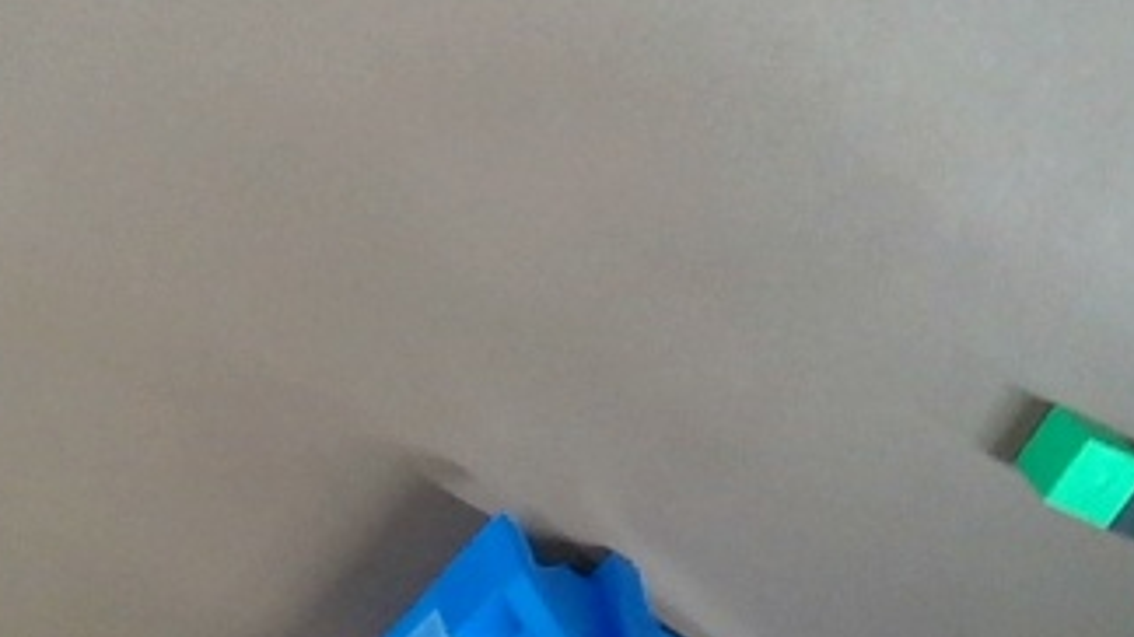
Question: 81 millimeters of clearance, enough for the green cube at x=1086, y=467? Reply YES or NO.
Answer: YES.

